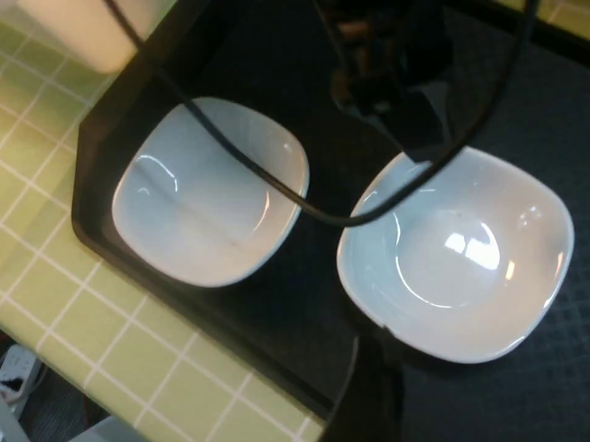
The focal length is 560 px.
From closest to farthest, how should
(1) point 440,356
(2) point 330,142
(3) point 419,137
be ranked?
(3) point 419,137 → (1) point 440,356 → (2) point 330,142

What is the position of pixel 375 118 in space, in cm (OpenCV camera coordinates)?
(3.7, -4.8, 25.8)

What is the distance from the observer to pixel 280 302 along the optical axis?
14.88 inches

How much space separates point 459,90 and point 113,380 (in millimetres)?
314

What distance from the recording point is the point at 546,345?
1.089 ft

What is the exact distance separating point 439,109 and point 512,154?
125 mm

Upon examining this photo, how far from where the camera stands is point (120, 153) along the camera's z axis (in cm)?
42.8

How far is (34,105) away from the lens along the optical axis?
479 millimetres

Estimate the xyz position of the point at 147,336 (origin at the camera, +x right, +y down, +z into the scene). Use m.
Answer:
(-0.103, 0.081, 0.395)

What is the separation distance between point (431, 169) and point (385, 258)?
0.228 feet

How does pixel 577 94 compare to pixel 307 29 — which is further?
pixel 307 29

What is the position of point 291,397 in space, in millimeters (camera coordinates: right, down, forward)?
(-2, 114, 358)

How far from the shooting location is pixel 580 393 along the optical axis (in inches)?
12.59

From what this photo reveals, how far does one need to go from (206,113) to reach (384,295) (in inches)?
7.07

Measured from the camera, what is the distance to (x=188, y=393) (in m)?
0.375

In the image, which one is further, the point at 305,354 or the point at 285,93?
the point at 285,93

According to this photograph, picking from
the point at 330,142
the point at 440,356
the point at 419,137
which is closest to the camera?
the point at 419,137

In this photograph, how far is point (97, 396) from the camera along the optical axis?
0.391 m

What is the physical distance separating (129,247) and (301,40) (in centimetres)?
20.1

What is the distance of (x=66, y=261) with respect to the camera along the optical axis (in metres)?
0.429

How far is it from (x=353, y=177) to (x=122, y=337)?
0.198 metres

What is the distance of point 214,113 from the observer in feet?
1.316

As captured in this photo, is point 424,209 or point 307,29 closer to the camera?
point 424,209
